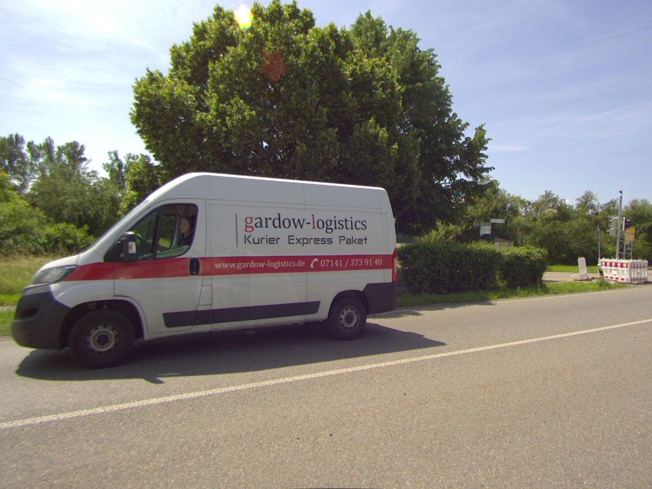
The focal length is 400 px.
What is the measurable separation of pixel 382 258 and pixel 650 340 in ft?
14.8

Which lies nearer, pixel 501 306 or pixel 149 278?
pixel 149 278

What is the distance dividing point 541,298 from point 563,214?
3099cm

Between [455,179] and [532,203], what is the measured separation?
61.4 feet

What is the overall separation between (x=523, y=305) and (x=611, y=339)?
4019 millimetres

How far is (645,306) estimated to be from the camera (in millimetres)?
10313

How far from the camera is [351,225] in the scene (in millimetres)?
6544

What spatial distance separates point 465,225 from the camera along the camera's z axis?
32.0 metres

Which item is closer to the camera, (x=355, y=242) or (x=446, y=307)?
(x=355, y=242)

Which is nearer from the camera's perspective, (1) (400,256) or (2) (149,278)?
(2) (149,278)

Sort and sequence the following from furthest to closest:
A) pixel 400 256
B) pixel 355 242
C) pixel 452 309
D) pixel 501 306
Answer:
pixel 501 306 → pixel 452 309 → pixel 400 256 → pixel 355 242

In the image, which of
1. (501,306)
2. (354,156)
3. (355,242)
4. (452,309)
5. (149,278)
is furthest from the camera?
(354,156)

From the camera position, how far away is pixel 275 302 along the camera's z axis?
19.0ft

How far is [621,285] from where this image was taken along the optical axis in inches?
643

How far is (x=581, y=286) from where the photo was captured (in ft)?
50.9

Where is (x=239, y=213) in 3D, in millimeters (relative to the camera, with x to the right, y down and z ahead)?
(-1462, -506, 6830)

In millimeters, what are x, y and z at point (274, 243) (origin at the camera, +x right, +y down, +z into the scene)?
(-751, -17, 5904)

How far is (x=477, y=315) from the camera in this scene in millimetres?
8693

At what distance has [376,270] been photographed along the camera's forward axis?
22.1 ft

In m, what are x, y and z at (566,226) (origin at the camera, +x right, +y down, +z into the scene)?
(20.81, -1.49, 34.16)

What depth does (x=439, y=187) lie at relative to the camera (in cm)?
2469

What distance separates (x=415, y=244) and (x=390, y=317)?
4.44ft

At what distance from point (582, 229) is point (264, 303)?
3704cm
